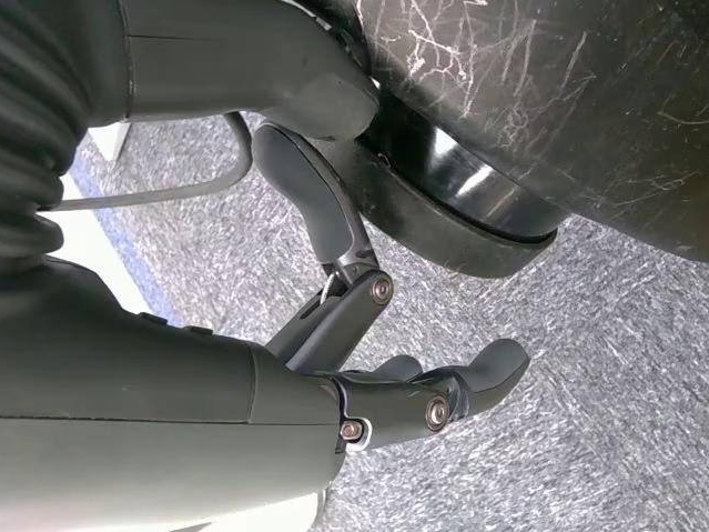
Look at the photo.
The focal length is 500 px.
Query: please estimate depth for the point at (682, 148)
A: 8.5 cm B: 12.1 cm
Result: A: 8.5 cm
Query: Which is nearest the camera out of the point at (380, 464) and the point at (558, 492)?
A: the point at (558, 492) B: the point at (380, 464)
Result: A: the point at (558, 492)
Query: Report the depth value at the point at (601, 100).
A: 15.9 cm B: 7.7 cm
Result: B: 7.7 cm
